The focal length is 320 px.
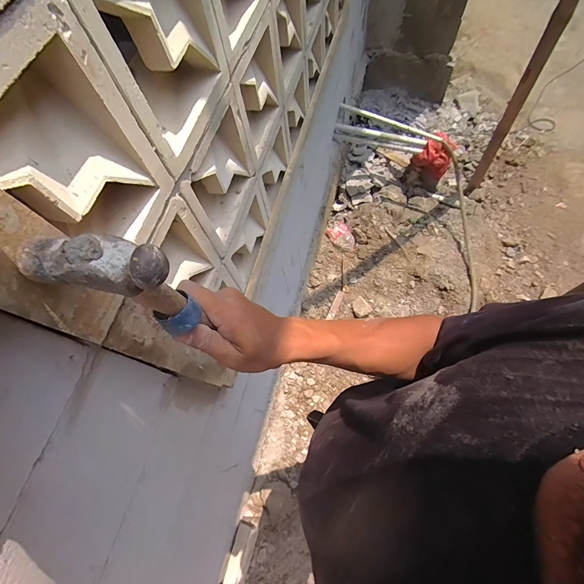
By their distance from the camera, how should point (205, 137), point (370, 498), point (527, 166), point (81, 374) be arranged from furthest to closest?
point (527, 166) → point (205, 137) → point (81, 374) → point (370, 498)

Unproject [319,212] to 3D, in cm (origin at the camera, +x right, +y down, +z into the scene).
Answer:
(12.8, -36.6, 147.9)

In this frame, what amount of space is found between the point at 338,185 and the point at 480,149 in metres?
0.865

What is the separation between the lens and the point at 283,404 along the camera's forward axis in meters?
1.352

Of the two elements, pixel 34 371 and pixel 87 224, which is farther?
pixel 87 224

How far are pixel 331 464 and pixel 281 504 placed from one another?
102.1cm

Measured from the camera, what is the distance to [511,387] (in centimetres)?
21.4

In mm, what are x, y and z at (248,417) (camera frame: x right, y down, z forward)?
(-137, 398, 1013)

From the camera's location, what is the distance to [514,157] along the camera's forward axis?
1.745 m

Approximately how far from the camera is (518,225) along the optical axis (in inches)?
62.59

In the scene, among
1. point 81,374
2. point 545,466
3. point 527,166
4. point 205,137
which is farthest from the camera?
point 527,166

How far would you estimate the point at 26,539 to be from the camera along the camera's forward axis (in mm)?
284

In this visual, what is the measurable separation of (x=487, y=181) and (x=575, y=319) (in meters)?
1.787

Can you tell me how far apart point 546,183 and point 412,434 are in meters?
1.950

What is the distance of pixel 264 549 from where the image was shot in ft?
3.762

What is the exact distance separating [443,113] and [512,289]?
1259 millimetres

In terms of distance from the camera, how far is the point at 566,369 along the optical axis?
0.686 feet

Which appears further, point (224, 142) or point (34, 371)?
point (224, 142)

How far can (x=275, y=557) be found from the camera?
3.766 feet

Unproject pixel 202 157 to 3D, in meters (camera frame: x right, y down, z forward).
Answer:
(-0.120, -0.181, 0.428)

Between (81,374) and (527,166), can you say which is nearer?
(81,374)

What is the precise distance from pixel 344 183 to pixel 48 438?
1697 millimetres

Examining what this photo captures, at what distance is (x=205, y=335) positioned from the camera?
28.7cm
